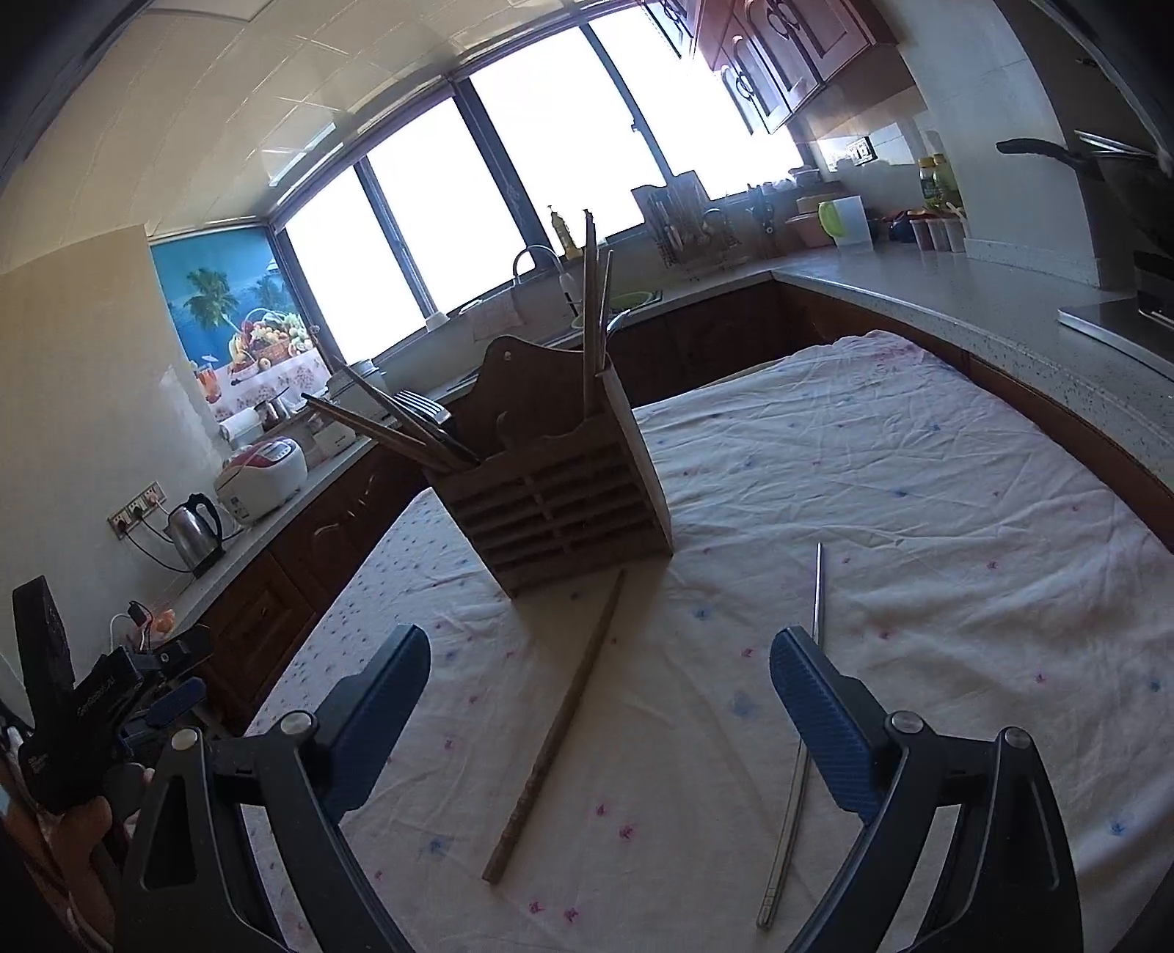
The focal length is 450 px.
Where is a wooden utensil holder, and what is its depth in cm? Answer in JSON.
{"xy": [569, 498], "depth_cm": 31.1}
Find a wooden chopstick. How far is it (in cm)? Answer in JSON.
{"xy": [409, 448], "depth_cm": 29.7}
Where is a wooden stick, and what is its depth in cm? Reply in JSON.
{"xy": [548, 752], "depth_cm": 21.6}
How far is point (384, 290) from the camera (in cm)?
199.8
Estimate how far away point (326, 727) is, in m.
0.066
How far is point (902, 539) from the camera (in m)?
0.232
